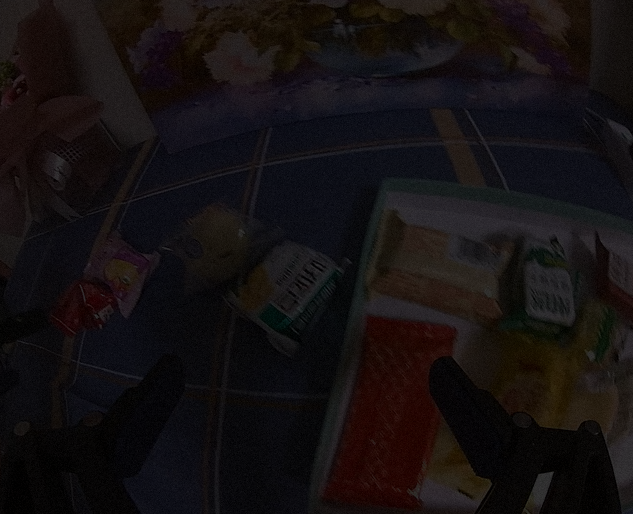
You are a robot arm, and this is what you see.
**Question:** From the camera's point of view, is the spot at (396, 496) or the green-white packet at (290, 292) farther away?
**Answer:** the green-white packet at (290, 292)

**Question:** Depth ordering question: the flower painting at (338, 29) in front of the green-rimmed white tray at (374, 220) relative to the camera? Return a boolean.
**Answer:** false

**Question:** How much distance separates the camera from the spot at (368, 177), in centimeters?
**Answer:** about 25.8 cm

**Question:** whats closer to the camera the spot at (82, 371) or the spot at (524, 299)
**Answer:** the spot at (524, 299)

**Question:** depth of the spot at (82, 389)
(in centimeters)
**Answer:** about 21.1 cm

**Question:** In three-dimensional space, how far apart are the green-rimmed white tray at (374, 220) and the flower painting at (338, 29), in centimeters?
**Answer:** about 21.4 cm

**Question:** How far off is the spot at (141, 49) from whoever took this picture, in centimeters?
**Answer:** about 24.2 cm

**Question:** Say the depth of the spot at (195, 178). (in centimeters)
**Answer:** about 32.2 cm

